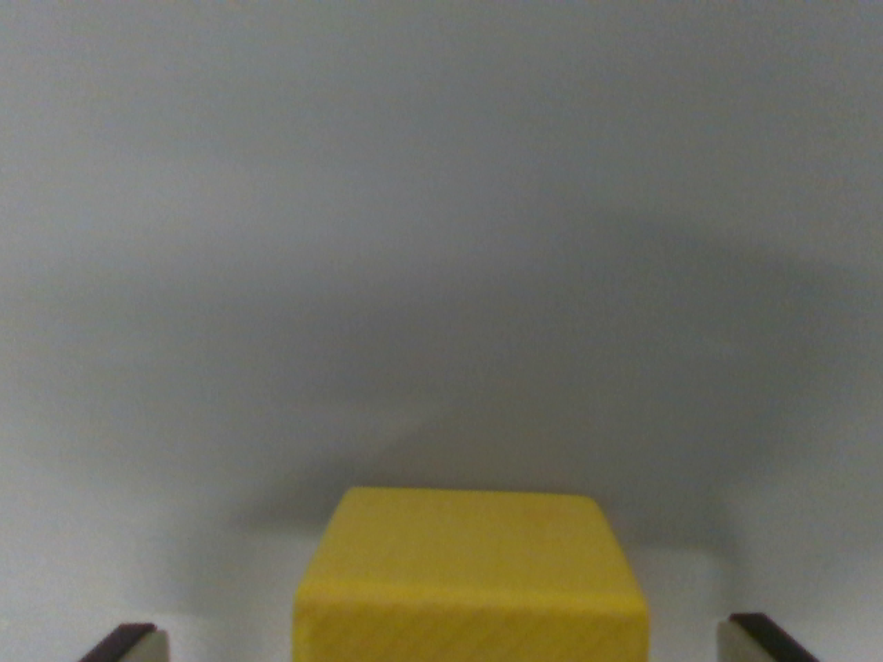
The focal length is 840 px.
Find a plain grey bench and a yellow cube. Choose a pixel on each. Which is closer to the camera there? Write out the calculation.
Plain grey bench: pixel (443, 248), depth ≈ 14.1 cm
Yellow cube: pixel (469, 581), depth ≈ 10.8 cm
Depths: 10.8 < 14.1
Answer: yellow cube
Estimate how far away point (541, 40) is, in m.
0.14
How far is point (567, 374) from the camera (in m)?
0.14
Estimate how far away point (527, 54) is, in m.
0.14
